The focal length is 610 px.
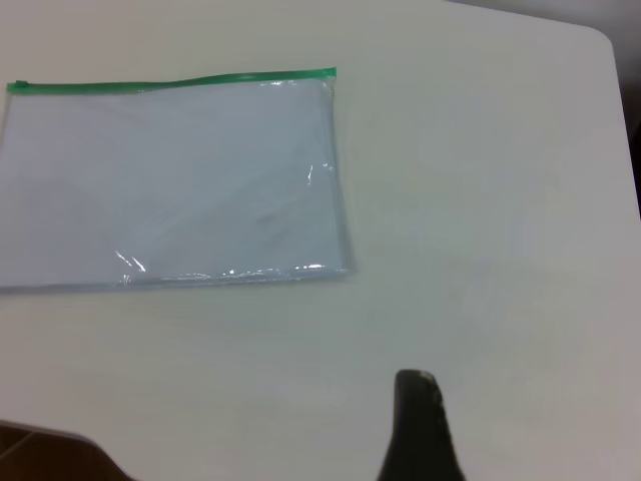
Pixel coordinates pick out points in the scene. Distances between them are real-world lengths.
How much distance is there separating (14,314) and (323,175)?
0.29m

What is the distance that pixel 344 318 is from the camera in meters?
0.50

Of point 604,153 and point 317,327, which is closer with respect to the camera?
point 317,327

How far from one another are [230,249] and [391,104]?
0.771 feet

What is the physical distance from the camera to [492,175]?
59.4cm

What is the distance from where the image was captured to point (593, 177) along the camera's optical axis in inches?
23.82

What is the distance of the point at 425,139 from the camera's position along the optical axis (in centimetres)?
60.9

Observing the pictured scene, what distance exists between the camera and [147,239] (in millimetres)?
523

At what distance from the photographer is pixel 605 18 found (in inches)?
28.79

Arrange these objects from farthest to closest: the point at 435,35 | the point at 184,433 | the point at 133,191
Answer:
the point at 435,35 → the point at 133,191 → the point at 184,433

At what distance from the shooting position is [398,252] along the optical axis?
0.54m

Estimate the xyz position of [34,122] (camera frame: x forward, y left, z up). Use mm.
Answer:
(574, 262, 115)

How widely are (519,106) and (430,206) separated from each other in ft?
0.56

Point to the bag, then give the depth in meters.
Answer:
(170, 180), 0.556 meters

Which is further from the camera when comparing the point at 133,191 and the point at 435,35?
the point at 435,35

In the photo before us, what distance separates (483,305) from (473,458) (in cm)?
12.9

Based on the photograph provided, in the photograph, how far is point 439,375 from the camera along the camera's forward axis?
1.598ft

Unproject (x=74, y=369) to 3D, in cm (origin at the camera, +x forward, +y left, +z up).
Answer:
(46.3, 18.1, -9.3)
